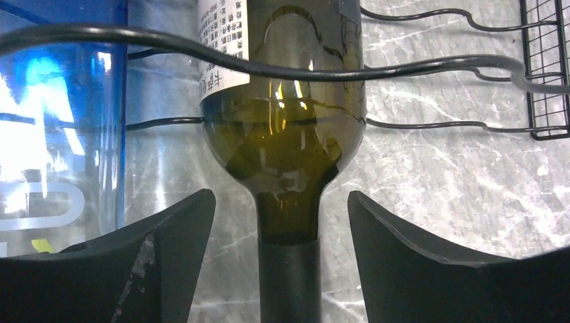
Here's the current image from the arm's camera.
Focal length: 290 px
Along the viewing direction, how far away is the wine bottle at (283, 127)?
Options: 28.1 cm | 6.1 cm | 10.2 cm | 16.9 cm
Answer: 10.2 cm
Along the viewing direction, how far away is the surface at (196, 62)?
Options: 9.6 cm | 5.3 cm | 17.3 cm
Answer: 17.3 cm
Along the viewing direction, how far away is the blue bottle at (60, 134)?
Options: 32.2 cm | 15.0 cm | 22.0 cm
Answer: 15.0 cm
